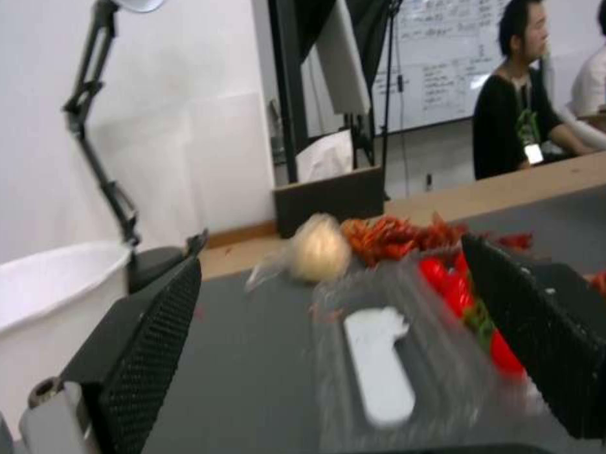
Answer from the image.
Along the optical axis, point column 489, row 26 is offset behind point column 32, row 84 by 6.1ft.
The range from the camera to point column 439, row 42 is 8.1ft.
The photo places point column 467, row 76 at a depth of 8.4ft.
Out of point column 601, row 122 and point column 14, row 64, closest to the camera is point column 14, row 64.
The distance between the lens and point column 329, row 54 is 4.5ft.
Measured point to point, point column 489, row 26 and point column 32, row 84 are 9.6ft apart.
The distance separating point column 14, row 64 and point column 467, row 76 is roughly 9.2ft.
